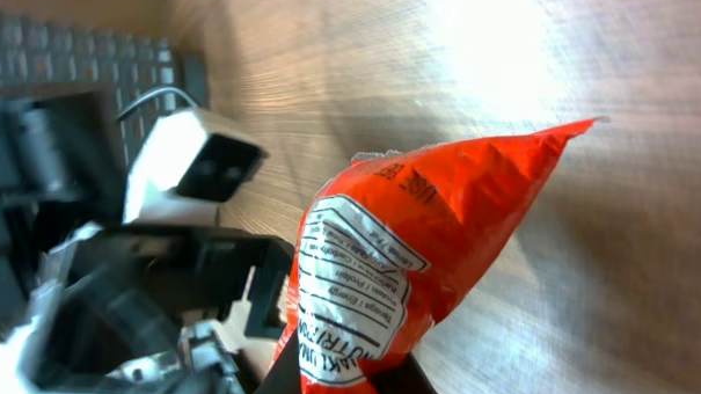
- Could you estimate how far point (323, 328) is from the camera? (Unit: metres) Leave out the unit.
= 0.063
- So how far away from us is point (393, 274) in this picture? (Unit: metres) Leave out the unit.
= 0.070
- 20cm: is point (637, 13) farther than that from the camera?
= no
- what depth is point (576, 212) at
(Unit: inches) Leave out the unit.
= 5.3
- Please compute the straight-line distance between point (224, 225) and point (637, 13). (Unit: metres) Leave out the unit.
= 0.512
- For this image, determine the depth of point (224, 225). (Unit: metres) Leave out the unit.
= 0.538
